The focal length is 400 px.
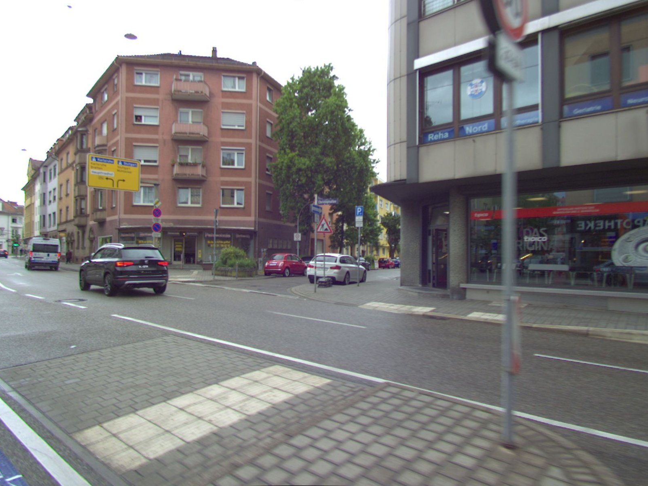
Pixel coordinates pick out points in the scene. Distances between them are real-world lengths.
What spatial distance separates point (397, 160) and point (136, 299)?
344 inches

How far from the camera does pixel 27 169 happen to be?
7644 cm

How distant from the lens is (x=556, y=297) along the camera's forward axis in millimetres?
10916

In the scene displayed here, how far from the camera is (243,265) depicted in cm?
2354

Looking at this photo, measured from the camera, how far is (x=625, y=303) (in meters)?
10.2

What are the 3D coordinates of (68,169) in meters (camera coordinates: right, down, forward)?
(-30.82, -8.56, 47.00)

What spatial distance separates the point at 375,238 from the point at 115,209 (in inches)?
1190

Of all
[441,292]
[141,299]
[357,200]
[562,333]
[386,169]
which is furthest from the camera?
[357,200]

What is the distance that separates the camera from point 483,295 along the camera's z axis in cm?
1218

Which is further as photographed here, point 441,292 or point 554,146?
point 441,292

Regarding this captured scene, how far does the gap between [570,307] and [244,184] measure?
27.0m

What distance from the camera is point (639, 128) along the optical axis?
356 inches

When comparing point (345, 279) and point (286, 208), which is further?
point (286, 208)

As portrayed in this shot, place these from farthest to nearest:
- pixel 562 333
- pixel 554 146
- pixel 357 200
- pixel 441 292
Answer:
pixel 357 200, pixel 441 292, pixel 554 146, pixel 562 333

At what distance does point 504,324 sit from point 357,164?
2423 cm

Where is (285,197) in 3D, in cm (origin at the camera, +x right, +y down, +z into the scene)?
(-322, -370, 3342)

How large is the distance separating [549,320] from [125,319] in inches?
406

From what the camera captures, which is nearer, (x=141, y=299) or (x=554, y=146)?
(x=554, y=146)

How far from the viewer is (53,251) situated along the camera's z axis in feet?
97.6

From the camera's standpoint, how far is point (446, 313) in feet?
37.4

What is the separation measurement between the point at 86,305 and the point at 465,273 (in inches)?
458

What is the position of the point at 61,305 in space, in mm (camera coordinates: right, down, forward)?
(-8298, 1927, 12328)

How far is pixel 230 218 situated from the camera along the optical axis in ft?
109
